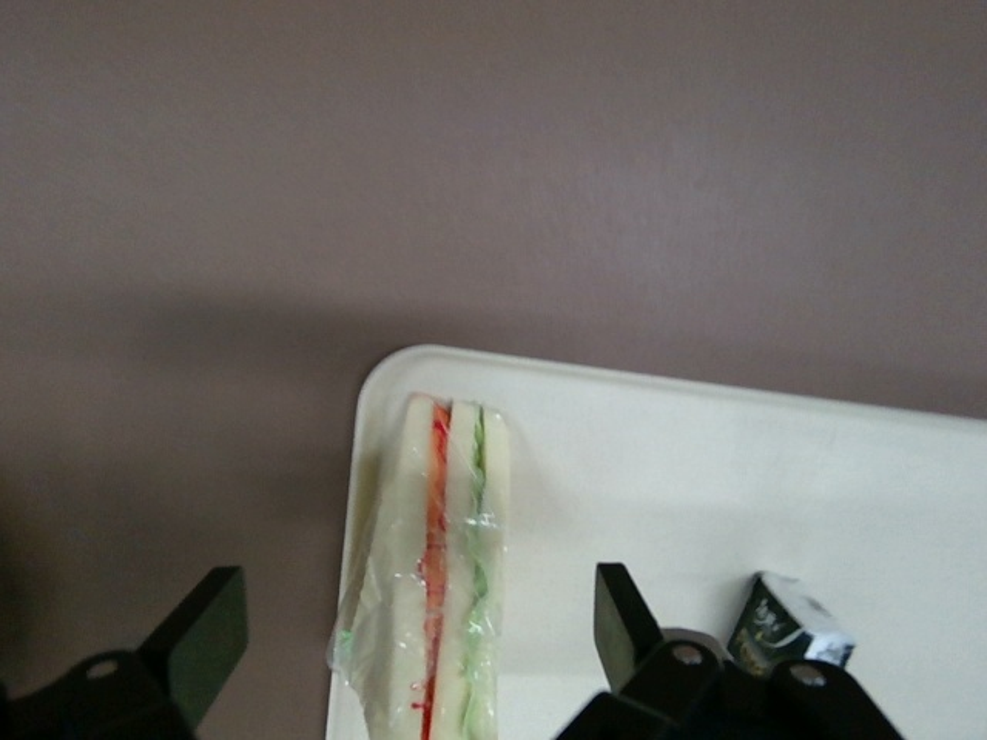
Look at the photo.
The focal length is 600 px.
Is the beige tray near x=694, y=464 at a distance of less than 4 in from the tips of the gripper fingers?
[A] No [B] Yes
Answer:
A
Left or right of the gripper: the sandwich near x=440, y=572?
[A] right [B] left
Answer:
B
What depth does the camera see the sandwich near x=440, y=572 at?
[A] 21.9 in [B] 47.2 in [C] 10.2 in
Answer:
C
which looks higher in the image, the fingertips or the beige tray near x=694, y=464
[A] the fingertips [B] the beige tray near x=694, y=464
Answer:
B
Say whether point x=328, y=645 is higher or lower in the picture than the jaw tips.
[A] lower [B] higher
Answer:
A
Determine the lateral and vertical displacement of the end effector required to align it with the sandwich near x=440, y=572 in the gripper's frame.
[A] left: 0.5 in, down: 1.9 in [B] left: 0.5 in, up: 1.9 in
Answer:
A
